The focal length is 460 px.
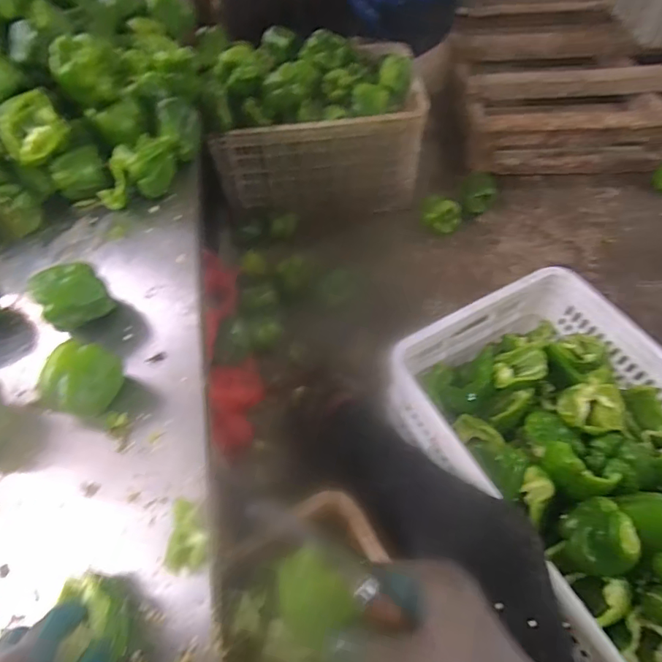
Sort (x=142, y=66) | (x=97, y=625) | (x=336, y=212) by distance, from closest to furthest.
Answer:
(x=97, y=625)
(x=142, y=66)
(x=336, y=212)

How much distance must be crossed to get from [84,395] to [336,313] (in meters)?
0.579

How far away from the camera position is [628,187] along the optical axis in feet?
4.148

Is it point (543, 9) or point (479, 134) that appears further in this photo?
point (543, 9)

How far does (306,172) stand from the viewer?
114.9 cm

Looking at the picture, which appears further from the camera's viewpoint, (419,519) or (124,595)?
(419,519)

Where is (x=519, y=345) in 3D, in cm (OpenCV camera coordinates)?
(33.3, 2.5, 81.0)

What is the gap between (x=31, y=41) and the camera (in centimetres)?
73.4

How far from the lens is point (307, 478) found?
864 millimetres

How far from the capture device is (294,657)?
1.623ft

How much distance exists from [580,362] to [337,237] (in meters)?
0.725

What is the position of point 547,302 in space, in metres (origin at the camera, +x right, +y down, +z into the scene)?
(0.394, -0.051, 0.833)

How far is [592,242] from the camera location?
4.035 feet

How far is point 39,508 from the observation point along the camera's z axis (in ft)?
1.624

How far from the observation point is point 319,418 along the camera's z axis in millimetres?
898

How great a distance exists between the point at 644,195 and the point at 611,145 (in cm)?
16.3

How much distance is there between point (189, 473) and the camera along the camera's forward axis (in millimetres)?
508

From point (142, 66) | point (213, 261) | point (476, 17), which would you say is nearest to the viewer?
point (142, 66)

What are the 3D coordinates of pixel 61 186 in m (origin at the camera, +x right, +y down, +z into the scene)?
(-0.425, -0.227, 0.722)

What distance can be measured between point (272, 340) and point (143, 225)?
1.252 feet

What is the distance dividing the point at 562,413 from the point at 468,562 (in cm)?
34.9

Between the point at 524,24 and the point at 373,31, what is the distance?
65.9cm
